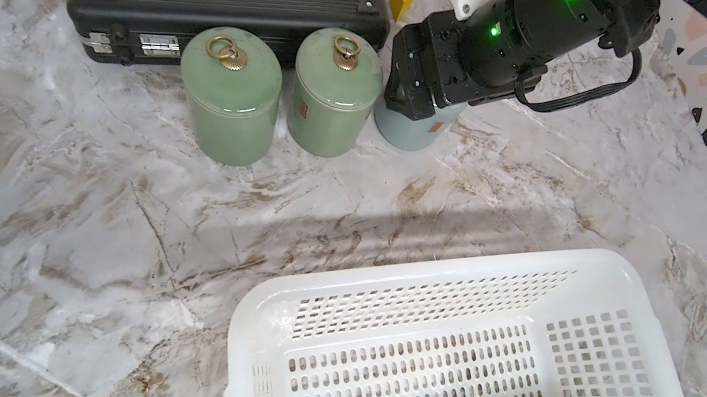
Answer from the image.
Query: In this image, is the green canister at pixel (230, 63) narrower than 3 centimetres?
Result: no
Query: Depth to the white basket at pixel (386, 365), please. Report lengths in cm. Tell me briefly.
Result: Estimated at 36.2 centimetres.
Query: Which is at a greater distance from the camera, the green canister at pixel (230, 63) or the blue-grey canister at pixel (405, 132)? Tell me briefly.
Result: The farther one is the blue-grey canister.
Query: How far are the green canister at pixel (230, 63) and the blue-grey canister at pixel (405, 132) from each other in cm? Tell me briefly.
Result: Straight line: 18.9 centimetres.
